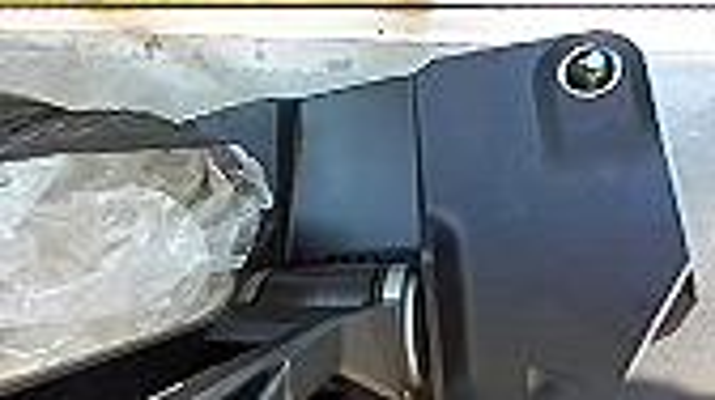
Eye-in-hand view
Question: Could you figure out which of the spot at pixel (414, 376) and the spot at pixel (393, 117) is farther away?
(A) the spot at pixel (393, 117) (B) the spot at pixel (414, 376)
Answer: A

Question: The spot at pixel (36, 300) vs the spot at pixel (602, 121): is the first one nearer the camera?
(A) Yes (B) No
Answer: A

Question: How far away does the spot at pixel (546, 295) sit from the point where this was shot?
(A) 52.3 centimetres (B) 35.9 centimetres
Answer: B

